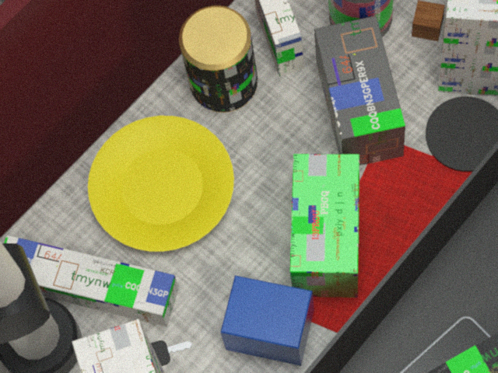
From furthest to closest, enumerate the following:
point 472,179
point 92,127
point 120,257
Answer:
point 92,127 → point 120,257 → point 472,179

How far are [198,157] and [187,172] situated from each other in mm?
20

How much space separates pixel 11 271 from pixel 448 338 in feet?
1.48

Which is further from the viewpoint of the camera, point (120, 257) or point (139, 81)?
point (139, 81)

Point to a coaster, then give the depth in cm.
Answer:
(462, 132), 153.5 cm

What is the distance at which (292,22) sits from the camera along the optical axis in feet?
4.98

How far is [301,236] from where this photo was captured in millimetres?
1424

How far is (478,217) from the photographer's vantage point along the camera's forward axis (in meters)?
1.50

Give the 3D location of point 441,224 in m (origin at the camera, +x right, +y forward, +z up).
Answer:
(0.186, 1.408, -0.037)

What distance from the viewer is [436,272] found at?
4.858 feet

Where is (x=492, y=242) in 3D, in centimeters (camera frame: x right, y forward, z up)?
(24.9, 148.8, -5.8)

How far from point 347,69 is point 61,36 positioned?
0.31 metres

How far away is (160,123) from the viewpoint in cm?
155.5

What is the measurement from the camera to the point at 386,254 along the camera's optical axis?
58.84 inches

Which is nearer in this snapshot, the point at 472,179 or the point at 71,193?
the point at 472,179

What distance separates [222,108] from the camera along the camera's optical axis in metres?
1.55

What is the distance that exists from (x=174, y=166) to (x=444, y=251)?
0.30 meters

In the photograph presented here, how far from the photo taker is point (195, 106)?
1575mm
